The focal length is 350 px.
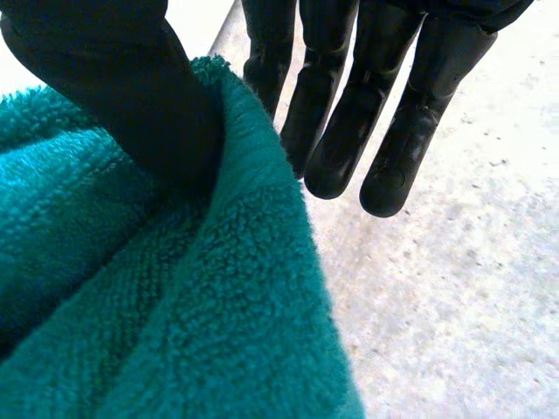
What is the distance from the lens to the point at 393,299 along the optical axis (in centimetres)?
63.1

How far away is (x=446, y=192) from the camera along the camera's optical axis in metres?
0.628

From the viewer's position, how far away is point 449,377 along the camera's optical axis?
1.876 feet

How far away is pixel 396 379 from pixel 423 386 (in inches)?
1.69

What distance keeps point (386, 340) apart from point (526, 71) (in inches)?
21.58

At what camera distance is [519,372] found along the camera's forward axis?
0.535 m

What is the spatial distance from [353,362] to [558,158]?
1.643ft

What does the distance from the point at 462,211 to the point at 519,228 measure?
0.089 metres

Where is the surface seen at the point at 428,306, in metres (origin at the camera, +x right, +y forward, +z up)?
(0.268, 0.605, -0.177)

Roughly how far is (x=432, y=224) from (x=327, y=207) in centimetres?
20.5

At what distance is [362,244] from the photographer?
2.212 ft

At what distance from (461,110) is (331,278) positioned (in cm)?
40.6

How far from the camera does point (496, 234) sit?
0.583 metres

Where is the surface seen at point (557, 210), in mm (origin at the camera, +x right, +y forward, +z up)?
(457, 554, -7)

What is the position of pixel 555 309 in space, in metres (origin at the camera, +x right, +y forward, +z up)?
(0.434, 0.531, -0.160)

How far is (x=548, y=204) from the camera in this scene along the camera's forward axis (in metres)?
0.561

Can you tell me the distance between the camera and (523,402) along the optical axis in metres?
0.526

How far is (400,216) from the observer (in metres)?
0.655
